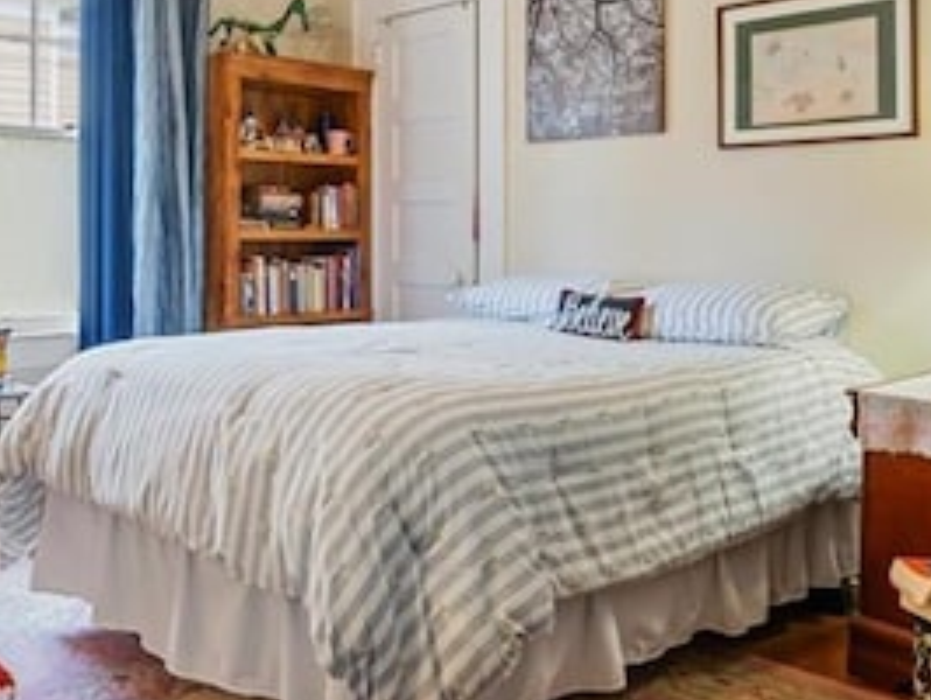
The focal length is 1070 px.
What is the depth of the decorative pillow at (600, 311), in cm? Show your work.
Edge pixels: (555, 311), (646, 318)
True size ≈ 31.1 cm
Size in pixels = sqrt((646 - 555)^2 + (318 - 311)^2) = 91 px
Distance from the camera = focal length * true size / size in pixels = 1070 * 31.1 / 91 = 365.7 cm
